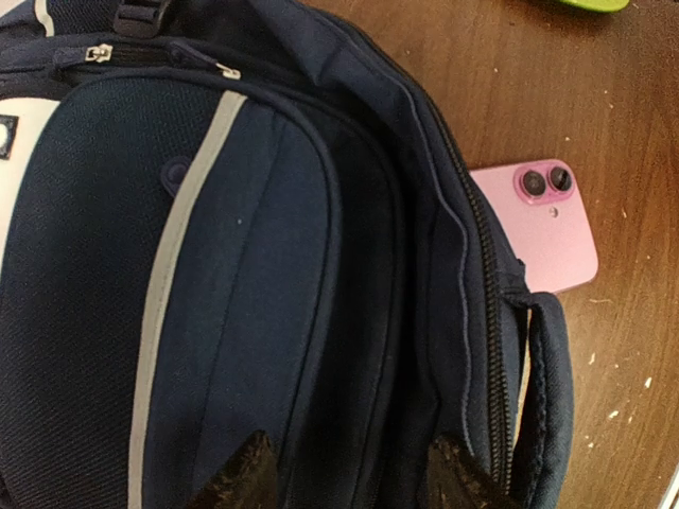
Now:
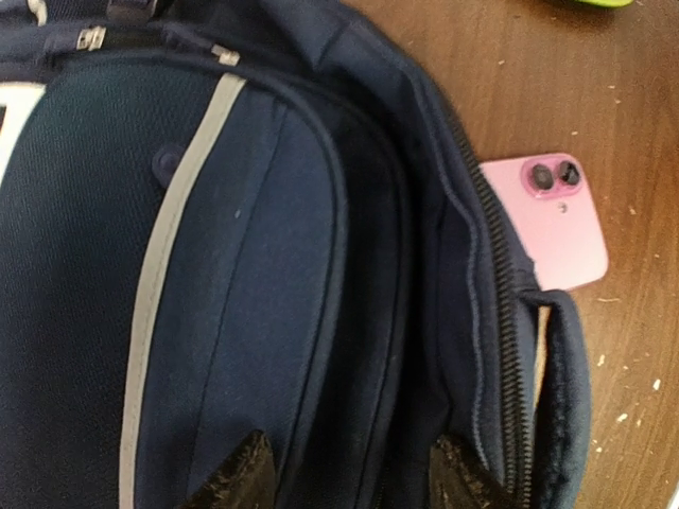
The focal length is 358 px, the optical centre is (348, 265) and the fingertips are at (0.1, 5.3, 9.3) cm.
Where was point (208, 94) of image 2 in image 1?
[212, 109]
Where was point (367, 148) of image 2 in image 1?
[363, 160]
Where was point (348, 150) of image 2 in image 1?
[344, 160]
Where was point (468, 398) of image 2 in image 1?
[457, 391]
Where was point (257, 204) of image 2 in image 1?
[258, 212]
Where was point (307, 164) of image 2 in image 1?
[305, 174]
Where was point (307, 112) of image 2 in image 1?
[305, 126]
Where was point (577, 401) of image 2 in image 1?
[559, 397]
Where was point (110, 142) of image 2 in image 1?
[121, 154]
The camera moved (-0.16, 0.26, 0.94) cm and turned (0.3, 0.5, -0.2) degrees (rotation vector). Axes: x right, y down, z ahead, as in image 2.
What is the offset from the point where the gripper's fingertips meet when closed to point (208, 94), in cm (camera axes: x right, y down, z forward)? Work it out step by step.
Same point in image 1: (212, 109)
Lens distortion: too large to triangulate
Depth by eye: about 10.7 cm
Right of the camera: about -4.8 cm
Down from the camera: about -5.8 cm
From the fingertips = (right, down, depth) - fingertips = (-4.8, -5.8, 10.7) - (0.1, 5.3, 9.3) = (-4.9, -11.1, 1.4) cm
If I closed now, would that point be between the fingertips? no
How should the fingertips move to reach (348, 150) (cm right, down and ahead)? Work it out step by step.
Same point in image 1: (344, 160)
Lens distortion: too large to triangulate
Depth by eye: about 11.0 cm
Right of the camera: about 0.0 cm
Down from the camera: about -3.7 cm
From the fingertips = (right, down, depth) - fingertips = (0.0, -3.7, 11.0) - (0.1, 5.3, 9.3) = (-0.1, -9.0, 1.7) cm
If I closed now, would that point be between the fingertips? no
